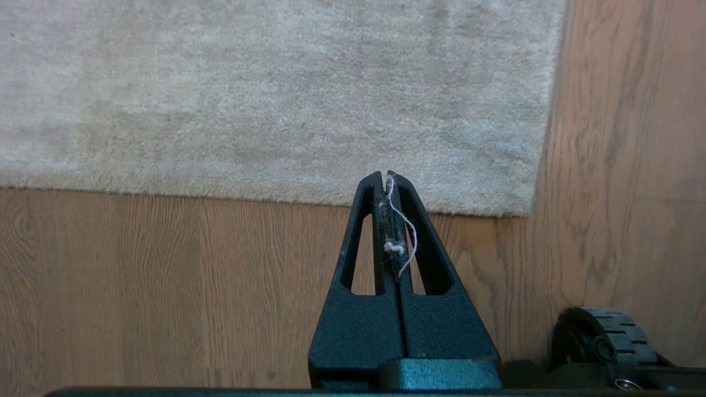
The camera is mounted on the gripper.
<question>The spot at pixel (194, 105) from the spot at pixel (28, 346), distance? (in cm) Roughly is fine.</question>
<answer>Roughly 51 cm in a straight line.</answer>
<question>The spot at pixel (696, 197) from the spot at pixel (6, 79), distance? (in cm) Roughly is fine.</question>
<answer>Roughly 99 cm in a straight line.</answer>
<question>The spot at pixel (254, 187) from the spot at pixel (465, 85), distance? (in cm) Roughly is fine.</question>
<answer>Roughly 33 cm in a straight line.</answer>
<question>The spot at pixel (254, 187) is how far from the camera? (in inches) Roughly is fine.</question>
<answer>It's about 20 in away.</answer>
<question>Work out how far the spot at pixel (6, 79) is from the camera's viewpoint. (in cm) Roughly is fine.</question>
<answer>Looks like 49 cm.</answer>
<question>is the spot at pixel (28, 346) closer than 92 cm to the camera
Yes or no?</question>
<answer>yes</answer>
